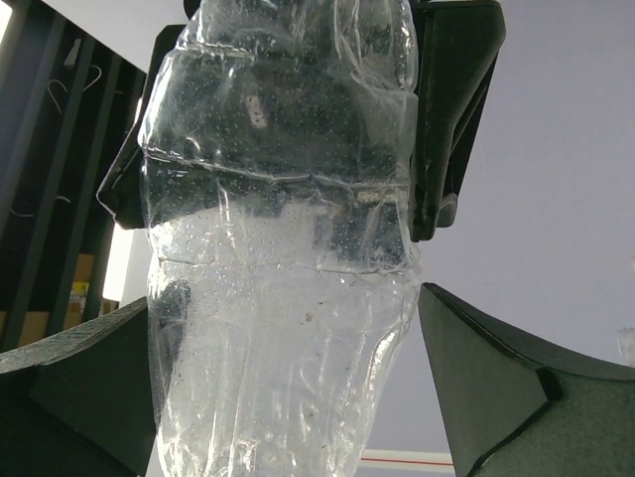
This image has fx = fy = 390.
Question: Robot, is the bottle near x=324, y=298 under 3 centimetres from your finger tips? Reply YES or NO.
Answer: NO

